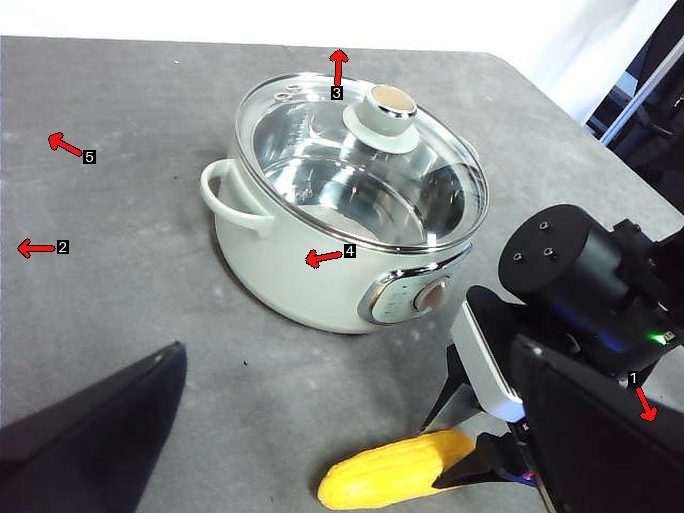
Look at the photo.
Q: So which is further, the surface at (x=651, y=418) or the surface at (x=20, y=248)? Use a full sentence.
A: Out of the surface at (x=651, y=418) and the surface at (x=20, y=248), the one further from the camera is the surface at (x=20, y=248).
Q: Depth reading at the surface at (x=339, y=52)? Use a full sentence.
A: In this image, the depth of the surface at (x=339, y=52) is roughly 86.6 cm.
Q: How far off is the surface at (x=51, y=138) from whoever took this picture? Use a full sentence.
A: The distance from the camera to the surface at (x=51, y=138) comes out to 51.7 cm.
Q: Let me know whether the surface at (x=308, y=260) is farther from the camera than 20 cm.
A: yes
